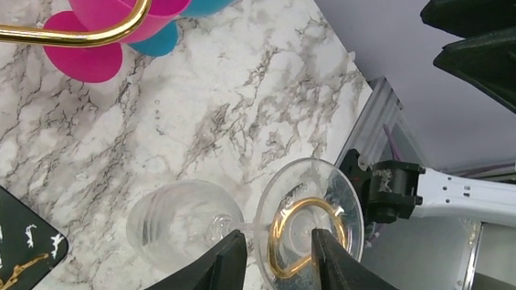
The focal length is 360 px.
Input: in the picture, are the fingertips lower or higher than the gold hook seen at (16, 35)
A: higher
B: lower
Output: B
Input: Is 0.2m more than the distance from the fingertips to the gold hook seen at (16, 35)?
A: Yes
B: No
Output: A
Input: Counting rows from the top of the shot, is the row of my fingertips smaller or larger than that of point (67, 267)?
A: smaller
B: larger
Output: A
